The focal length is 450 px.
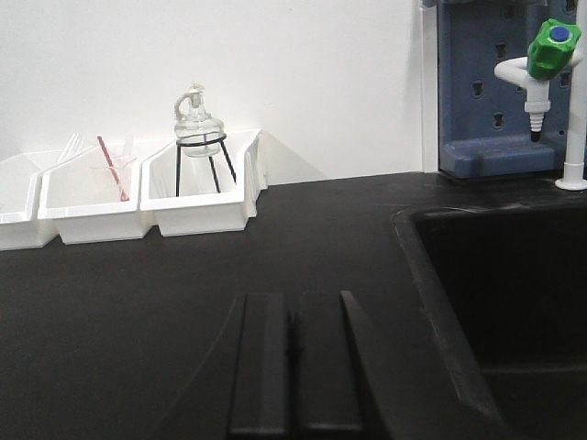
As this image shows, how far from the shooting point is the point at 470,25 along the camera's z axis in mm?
752

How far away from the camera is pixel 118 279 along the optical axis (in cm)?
55.9

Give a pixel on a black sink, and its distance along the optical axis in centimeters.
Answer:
[514, 303], 72.0 centimeters

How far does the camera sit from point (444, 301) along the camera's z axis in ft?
1.57

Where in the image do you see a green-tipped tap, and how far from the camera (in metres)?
(549, 57), 0.444 metres

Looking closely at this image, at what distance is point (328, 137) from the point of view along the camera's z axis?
0.85 metres

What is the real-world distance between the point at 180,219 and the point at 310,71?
355 millimetres

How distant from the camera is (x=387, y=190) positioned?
79.2 cm

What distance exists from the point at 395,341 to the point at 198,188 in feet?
1.58

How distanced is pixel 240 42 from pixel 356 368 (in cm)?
77.9

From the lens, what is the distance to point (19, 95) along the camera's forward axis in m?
0.83

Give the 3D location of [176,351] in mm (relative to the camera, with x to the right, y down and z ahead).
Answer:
(-110, 137, 429)

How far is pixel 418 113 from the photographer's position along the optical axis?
84.0cm

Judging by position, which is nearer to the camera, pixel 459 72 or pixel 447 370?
pixel 447 370

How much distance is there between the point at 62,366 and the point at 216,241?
10.35 inches

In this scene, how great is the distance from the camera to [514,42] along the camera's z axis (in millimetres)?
761

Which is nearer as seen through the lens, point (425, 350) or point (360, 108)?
point (425, 350)

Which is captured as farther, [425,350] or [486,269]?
[486,269]

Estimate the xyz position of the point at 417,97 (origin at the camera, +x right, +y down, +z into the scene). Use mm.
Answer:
(226, -198, 829)
